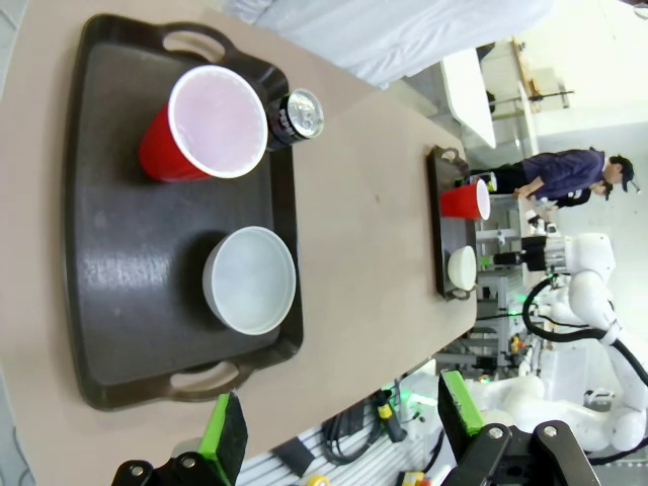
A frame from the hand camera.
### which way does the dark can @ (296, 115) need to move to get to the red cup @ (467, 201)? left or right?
right

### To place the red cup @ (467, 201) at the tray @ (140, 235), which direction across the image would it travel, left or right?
left

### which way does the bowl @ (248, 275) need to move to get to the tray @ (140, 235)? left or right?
left

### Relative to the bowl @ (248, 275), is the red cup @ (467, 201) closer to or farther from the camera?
farther

